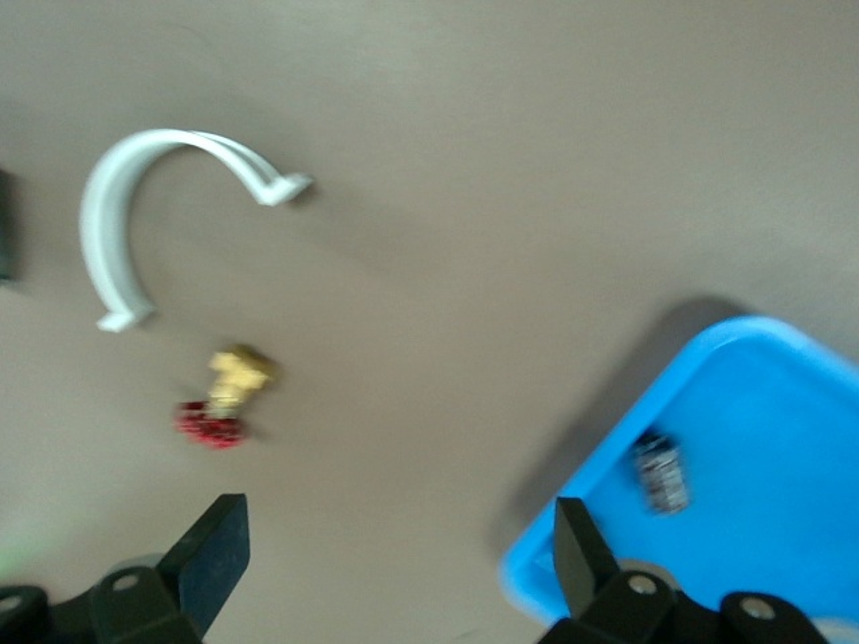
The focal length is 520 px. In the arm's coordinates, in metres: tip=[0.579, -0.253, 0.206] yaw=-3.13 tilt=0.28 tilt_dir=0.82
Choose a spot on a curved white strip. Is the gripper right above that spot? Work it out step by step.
Curved white strip: at (114, 177)
Spot straight below the gripper: (476, 332)
Error right in the image ≈ -0.252 m
Error up in the image ≈ 0.109 m
Image right, in the arm's axes = (cos(yaw), sin(yaw)) = (cos(-3.13), sin(-3.13)) = (-1.000, -0.012)
Image up, in the arm's axes = (-sin(yaw), cos(yaw)) = (0.012, -1.000)
Move = error right · image right + error up · image up = -0.252 · (-1.000, -0.012) + 0.109 · (0.012, -1.000) = (0.253, -0.106) m
Target = tip + move = (0.579, -0.253) + (0.253, -0.106) = (0.832, -0.359) m
Distance to move = √(0.253² + (-0.106)²) = 0.274 m
Lined up (within 0.02 m)? 0.274 ≥ 0.02, so no
